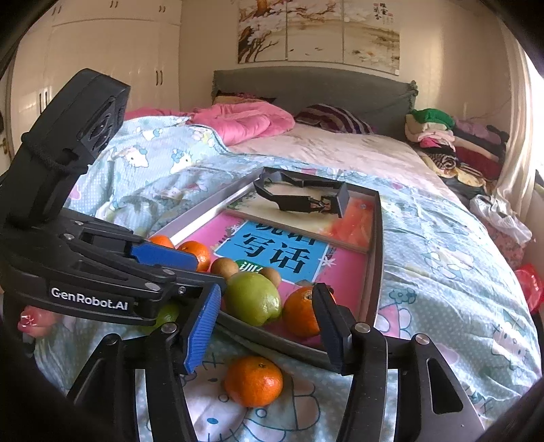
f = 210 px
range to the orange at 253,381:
109mm
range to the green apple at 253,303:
140mm
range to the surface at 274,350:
133mm
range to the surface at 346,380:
105mm
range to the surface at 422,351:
53mm
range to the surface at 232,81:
1899mm
